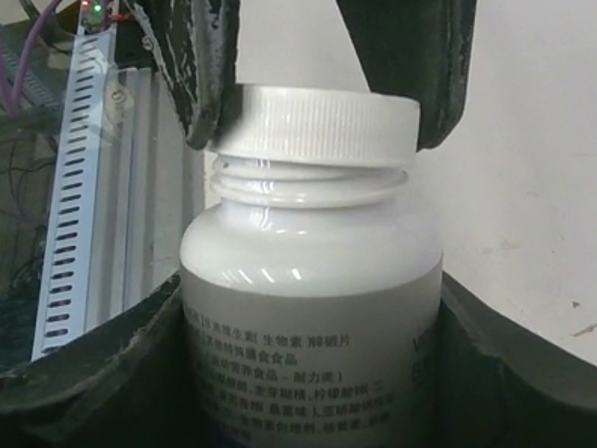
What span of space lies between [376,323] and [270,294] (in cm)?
1.9

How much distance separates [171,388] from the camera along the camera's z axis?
10.7 centimetres

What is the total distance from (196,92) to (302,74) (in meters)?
0.391

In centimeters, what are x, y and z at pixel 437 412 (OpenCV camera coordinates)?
(2.8, 3.8, 11.7)

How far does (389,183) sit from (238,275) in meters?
0.030

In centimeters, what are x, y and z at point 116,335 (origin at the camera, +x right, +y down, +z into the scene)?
(-2.9, 1.8, 9.7)

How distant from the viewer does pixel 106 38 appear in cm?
53.7

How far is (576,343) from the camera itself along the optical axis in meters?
0.338

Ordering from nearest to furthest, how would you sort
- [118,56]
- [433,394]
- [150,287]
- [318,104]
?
[318,104]
[433,394]
[150,287]
[118,56]

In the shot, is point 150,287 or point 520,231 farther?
point 150,287

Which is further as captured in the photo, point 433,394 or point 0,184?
point 0,184

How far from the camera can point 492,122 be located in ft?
1.352

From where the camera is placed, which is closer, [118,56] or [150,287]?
[150,287]

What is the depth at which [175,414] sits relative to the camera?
0.110 meters

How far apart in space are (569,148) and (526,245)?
0.079 meters

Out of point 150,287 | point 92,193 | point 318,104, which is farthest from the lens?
point 92,193

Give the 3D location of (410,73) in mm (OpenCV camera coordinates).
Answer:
(22, -29, 111)

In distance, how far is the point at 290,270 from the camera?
96 mm

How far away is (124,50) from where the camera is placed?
1.707 ft

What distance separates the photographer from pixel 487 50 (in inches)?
17.36

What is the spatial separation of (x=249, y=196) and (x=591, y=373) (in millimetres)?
58

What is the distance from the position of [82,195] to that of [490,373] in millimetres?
429

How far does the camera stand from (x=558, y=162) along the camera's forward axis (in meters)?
0.389
